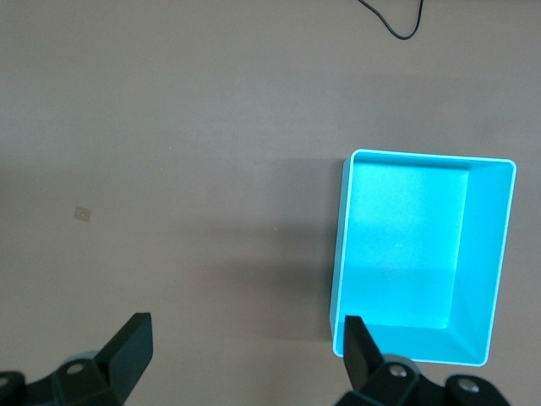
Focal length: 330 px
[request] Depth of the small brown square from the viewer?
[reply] Roughly 59.6 centimeters.
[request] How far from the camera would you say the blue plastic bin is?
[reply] Roughly 58.7 centimeters.
